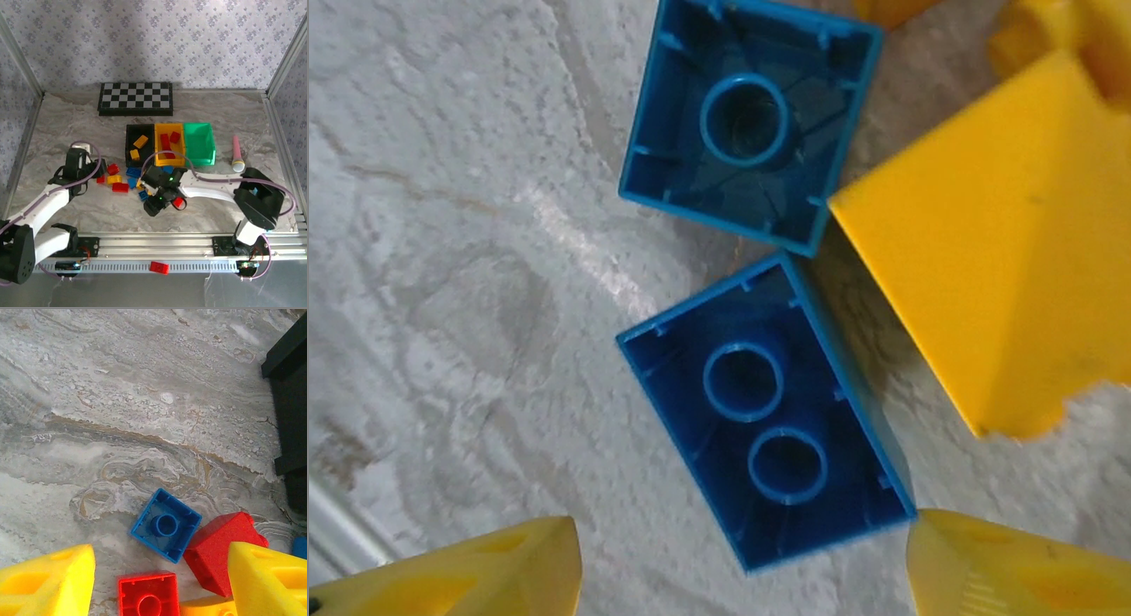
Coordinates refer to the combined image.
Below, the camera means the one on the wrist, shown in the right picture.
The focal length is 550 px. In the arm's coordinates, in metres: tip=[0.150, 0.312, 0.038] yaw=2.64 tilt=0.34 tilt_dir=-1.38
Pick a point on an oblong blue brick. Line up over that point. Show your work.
Oblong blue brick: at (766, 415)
Spot straight below the gripper: (748, 528)
Gap right in the image ≈ 0.003 m
Gap up in the image ≈ 0.020 m
Image right, in the arm's axes = (cos(yaw), sin(yaw)) = (cos(2.64), sin(2.64)) = (-0.877, 0.481)
Image up, in the arm's axes = (-sin(yaw), cos(yaw)) = (-0.481, -0.877)
Move = gap right × image right + gap up × image up = 0.003 × (-0.877, 0.481) + 0.020 × (-0.481, -0.877) = (-0.012, -0.016) m
New position = tip + move = (0.150, 0.312) + (-0.012, -0.016) = (0.138, 0.296) m
Distance to move = √((-0.012)² + (-0.016)²) = 0.02000 m
Lined up before moving (within 0.02 m)? 0.02000 ≥ 0.02, so no
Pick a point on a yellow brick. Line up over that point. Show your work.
Yellow brick: at (1004, 289)
Spot straight below the gripper: (748, 528)
Gap right in the image ≈ 0.036 m
Gap up in the image ≈ 0.044 m
Image right, in the arm's axes = (cos(yaw), sin(yaw)) = (cos(2.64), sin(2.64)) = (-0.877, 0.481)
Image up, in the arm's axes = (-sin(yaw), cos(yaw)) = (-0.481, -0.877)
Move = gap right × image right + gap up × image up = 0.036 × (-0.877, 0.481) + 0.044 × (-0.481, -0.877) = (-0.053, -0.021) m
New position = tip + move = (0.150, 0.312) + (-0.053, -0.021) = (0.097, 0.291) m
Distance to move = √((-0.053)² + (-0.021)²) = 0.057 m
Lined up before moving (within 0.02 m)? 0.057 ≥ 0.02, so no
